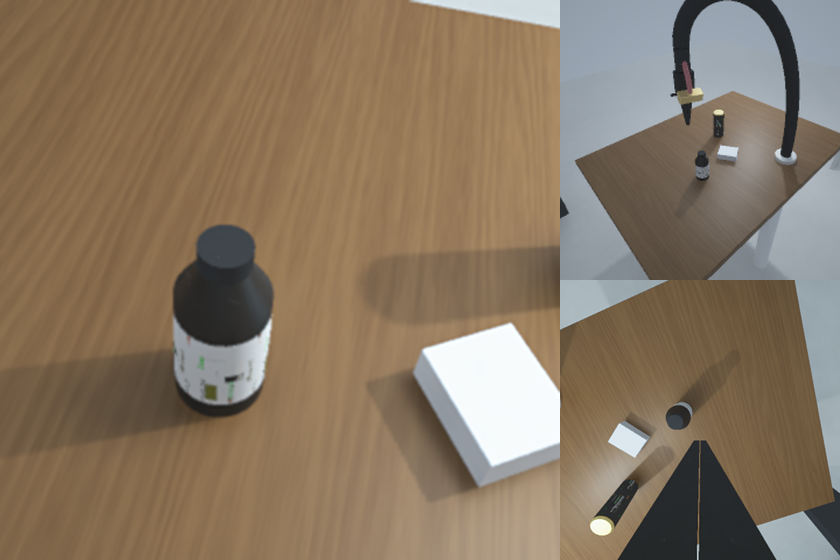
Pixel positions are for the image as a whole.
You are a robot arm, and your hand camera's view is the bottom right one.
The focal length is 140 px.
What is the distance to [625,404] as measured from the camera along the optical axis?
0.383 m

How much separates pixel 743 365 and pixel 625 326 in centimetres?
30.9

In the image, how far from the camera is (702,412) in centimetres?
38.7

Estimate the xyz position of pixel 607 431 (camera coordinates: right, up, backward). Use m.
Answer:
(-0.264, -0.034, -0.402)

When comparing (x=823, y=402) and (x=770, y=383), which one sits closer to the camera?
(x=770, y=383)

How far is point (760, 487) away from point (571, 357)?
65.3 cm

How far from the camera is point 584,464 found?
0.427m

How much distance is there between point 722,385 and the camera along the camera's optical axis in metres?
0.369

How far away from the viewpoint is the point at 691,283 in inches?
12.44

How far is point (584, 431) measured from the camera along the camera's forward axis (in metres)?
0.402

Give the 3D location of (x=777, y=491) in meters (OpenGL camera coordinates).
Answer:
(0.259, -0.238, -0.448)

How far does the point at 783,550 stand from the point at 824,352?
2375 millimetres

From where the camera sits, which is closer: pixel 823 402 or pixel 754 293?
pixel 754 293

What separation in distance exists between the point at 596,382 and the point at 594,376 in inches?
0.59

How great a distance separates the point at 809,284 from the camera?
1.085 metres

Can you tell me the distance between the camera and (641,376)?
0.365 m
